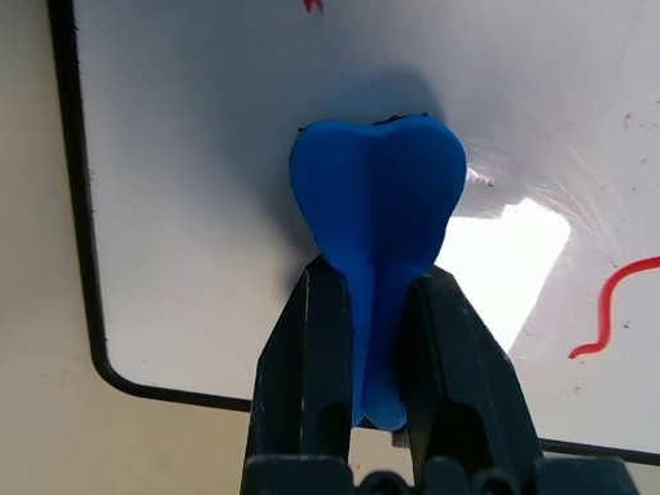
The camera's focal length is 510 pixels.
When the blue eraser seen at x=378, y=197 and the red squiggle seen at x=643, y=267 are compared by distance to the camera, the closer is the blue eraser.
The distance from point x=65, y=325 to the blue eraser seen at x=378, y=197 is 0.095 meters.
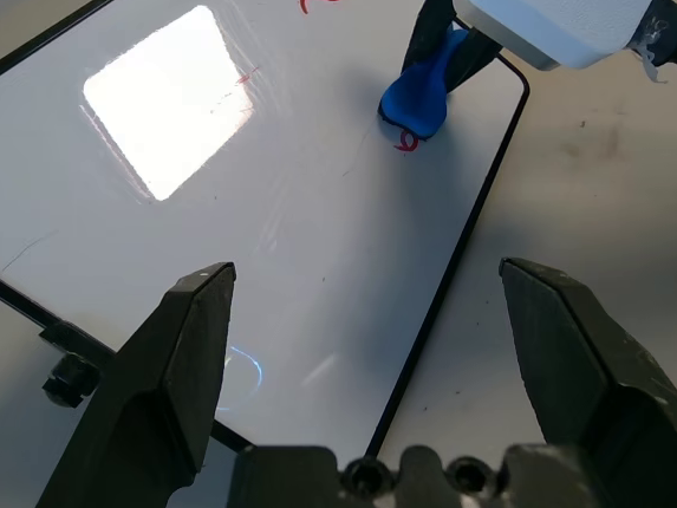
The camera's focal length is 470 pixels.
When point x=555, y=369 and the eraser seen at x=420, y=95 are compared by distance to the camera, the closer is point x=555, y=369.
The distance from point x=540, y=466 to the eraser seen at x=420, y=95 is 0.231 meters.
